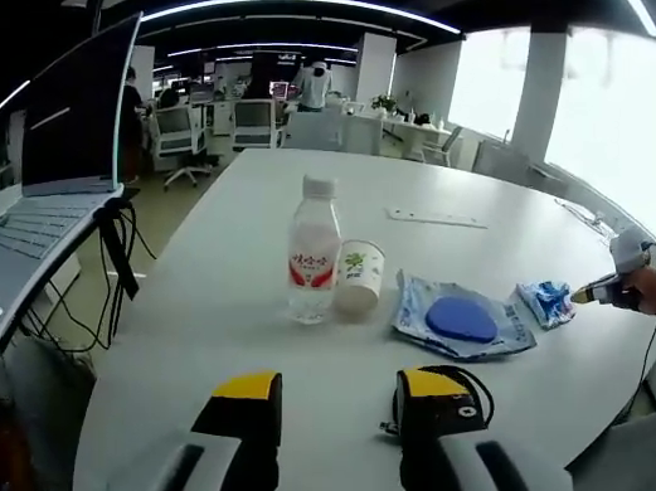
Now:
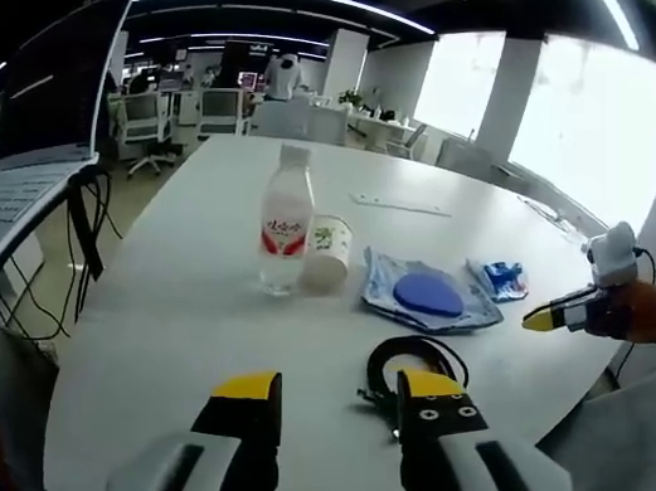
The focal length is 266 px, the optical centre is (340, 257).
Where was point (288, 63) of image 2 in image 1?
[319, 71]
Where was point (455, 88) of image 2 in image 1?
[486, 88]
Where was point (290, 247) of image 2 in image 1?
[317, 279]
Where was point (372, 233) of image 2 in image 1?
[406, 253]
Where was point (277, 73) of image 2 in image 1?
[309, 81]
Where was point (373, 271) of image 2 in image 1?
[405, 296]
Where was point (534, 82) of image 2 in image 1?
[563, 77]
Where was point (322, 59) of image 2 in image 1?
[353, 64]
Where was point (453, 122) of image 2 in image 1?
[487, 124]
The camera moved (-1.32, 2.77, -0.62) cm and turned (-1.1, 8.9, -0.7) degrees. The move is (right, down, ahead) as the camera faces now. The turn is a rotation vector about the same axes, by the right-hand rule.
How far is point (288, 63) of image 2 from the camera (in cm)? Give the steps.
In image 1: (319, 71)
Lens distortion: too large to triangulate
Depth ≈ 208.4 cm
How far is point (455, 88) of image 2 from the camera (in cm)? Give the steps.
In image 1: (486, 88)
Lens distortion: too large to triangulate
Depth ≈ 328.7 cm
